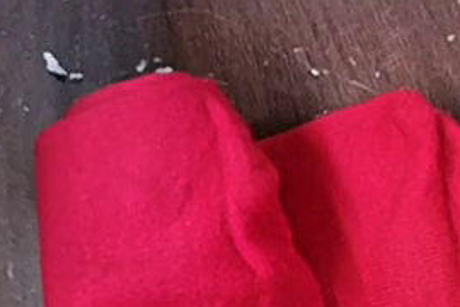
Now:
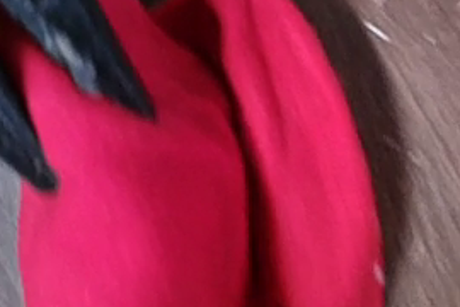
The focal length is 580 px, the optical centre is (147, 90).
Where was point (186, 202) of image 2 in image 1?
moved
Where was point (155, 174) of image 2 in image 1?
moved
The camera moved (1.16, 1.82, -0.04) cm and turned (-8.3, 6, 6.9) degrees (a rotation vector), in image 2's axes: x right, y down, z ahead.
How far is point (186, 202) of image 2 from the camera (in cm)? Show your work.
In image 1: it moved, so can't triangulate
Depth by eye ≈ 8.1 cm
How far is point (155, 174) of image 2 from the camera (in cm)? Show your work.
In image 1: it moved, so can't triangulate
Depth by eye ≈ 7.9 cm
